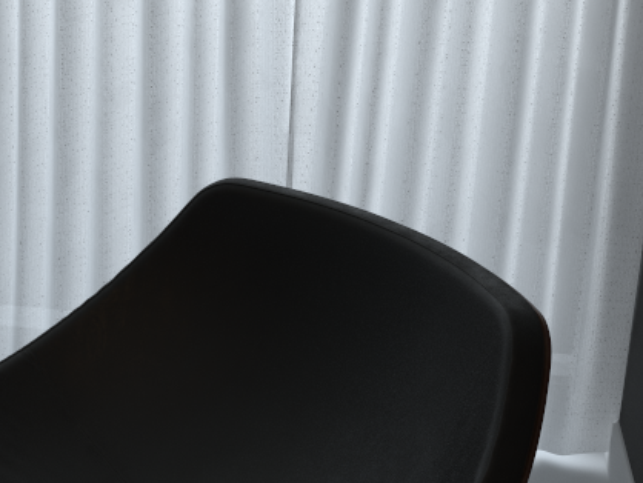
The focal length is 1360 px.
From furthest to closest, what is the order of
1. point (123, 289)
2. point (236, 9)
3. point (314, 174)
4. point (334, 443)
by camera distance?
point (314, 174) → point (236, 9) → point (123, 289) → point (334, 443)

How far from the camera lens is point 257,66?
2.36m

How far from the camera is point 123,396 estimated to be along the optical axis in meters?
1.90

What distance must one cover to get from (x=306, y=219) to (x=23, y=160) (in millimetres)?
760

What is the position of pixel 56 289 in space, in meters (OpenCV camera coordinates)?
(-0.49, 0.09, 2.50)

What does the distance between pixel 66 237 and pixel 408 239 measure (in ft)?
2.97

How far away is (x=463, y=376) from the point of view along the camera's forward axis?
165 centimetres

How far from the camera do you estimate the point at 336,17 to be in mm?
2280

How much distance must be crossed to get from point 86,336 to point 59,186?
22.5 inches

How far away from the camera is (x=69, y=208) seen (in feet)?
8.05

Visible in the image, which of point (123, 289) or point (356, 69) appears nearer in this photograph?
point (123, 289)

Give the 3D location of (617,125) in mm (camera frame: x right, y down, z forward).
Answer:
(505, -200, 2354)

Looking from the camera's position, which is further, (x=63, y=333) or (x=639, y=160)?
(x=639, y=160)

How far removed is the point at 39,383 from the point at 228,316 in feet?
0.92

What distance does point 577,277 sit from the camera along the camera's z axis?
242cm

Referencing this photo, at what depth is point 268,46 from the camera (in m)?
2.33

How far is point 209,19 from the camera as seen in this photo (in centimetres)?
233

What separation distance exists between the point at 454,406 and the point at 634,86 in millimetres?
881

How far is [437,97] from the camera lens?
2.36 m

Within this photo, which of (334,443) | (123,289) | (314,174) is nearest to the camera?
(334,443)

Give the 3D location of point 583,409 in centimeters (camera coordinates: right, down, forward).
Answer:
(48, 31, 255)

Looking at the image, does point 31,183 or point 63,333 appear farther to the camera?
point 31,183

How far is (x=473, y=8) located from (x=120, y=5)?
1.98ft
